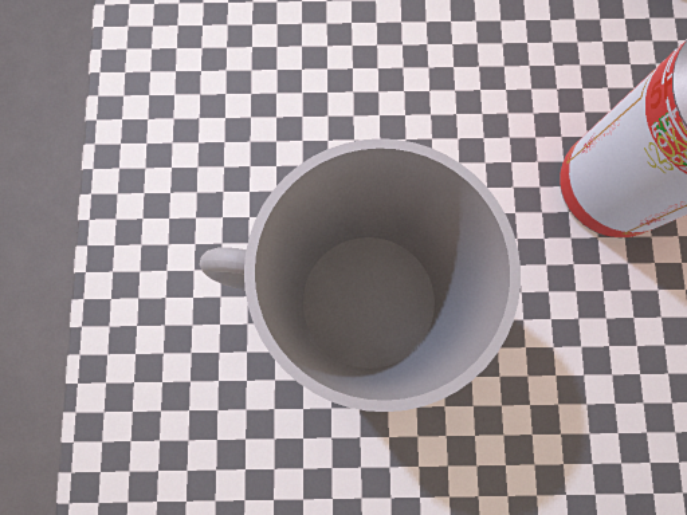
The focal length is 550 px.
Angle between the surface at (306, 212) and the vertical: 4 degrees
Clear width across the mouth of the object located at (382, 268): 92 mm
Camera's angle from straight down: 11 degrees
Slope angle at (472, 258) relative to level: 86 degrees
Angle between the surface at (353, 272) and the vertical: 90 degrees
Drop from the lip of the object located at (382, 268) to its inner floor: 112 mm
